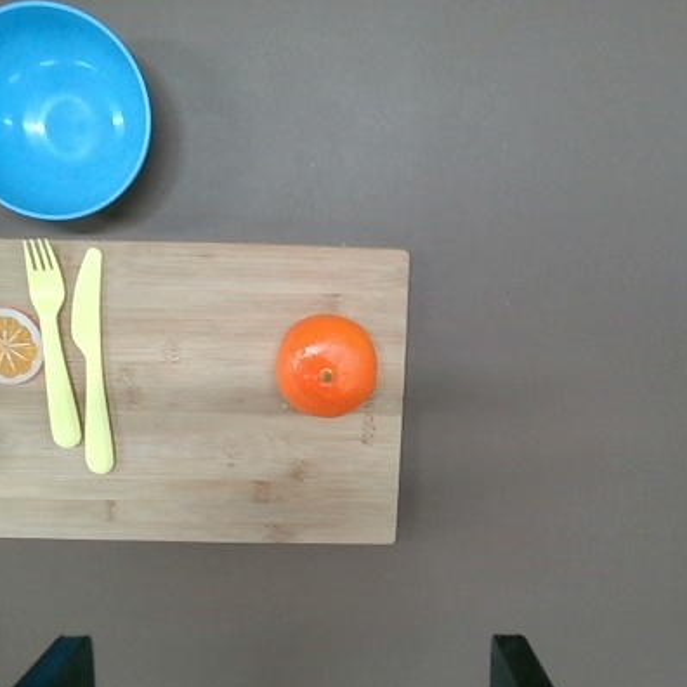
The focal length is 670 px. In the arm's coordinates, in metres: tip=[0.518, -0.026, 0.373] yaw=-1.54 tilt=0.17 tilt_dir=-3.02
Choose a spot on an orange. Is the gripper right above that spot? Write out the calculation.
Orange: pixel (325, 354)
Spot straight below the gripper: (314, 373)
Error right in the picture ≈ 0.008 m
Error up in the picture ≈ 0.013 m
Picture right, in the arm's axes = (cos(yaw), sin(yaw)) = (cos(-1.54), sin(-1.54)) = (0.031, -1.000)
Picture up, in the arm's axes = (-sin(yaw), cos(yaw)) = (1.000, 0.031)
Move = error right · picture right + error up · picture up = 0.008 · (0.031, -1.000) + 0.013 · (1.000, 0.031) = (0.013, -0.008) m
New position = tip + move = (0.518, -0.026) + (0.013, -0.008) = (0.531, -0.034) m
Length of the move = √(0.013² + (-0.008)²) = 0.015 m
Lined up (within 0.02 m)? 0.015 < 0.02, so yes
